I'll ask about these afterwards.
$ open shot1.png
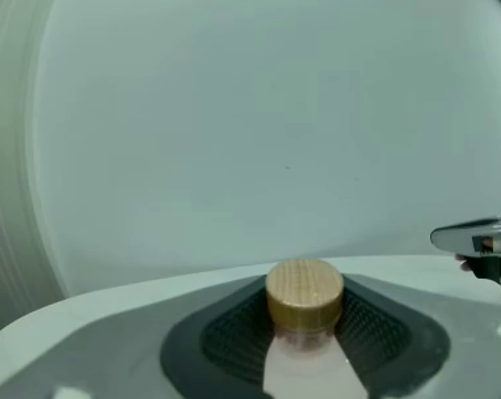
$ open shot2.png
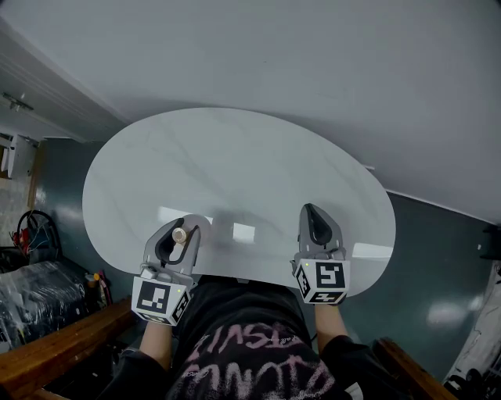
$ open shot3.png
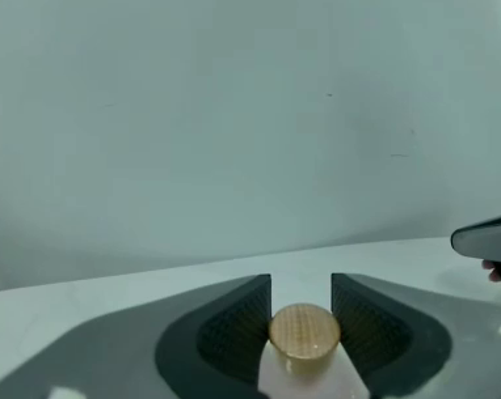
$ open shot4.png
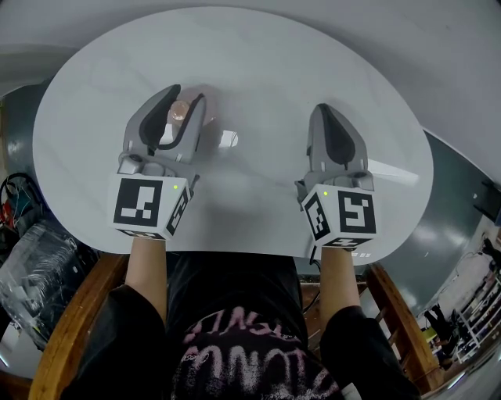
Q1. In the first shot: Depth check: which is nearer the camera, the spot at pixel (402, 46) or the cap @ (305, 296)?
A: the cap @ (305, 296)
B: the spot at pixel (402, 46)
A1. A

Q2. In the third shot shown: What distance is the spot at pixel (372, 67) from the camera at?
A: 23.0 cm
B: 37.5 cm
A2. A

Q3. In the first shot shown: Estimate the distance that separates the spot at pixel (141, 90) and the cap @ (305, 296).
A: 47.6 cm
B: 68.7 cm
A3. A

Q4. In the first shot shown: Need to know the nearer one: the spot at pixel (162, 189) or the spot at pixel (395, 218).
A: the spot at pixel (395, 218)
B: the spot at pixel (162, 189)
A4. B

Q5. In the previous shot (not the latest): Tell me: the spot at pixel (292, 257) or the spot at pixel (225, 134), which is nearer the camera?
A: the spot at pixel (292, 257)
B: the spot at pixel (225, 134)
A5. B

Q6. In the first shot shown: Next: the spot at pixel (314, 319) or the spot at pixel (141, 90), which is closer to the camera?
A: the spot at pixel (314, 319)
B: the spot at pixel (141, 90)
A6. A

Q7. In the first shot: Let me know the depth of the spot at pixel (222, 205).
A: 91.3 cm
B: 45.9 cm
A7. B

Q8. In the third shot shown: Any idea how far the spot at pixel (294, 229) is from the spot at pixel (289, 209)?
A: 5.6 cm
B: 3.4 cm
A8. B

